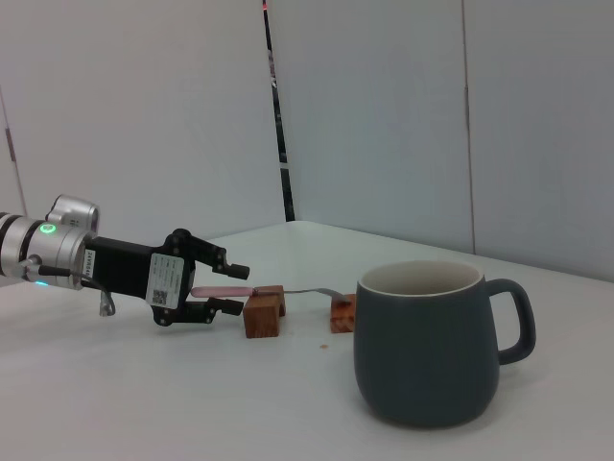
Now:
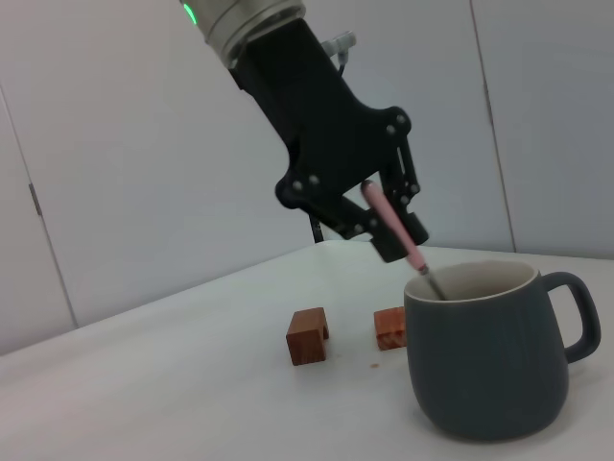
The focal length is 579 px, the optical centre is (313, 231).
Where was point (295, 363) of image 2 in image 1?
[248, 336]
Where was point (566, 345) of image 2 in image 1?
[501, 348]
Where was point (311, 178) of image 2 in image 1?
moved
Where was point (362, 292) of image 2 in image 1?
[324, 275]
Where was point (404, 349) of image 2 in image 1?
[352, 334]
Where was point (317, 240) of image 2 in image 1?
[288, 219]
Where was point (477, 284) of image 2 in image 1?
[427, 282]
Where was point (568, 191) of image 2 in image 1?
[530, 202]
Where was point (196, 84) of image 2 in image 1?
[185, 49]
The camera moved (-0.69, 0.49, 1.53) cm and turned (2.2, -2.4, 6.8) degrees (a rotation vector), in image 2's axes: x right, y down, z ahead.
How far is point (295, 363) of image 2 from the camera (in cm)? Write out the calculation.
Match in image 1: (248, 336)
Lens distortion: small
Without the rotation = (248, 336) rotated by (-2.2, 2.4, -6.8) degrees = (286, 364)
Parallax in x = 286 - 295 = -9 px, too small to triangulate
Depth by eye ~ 51.2 cm
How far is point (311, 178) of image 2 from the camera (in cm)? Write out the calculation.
Match in image 1: it moved, so can't triangulate
Depth by eye ~ 35.1 cm
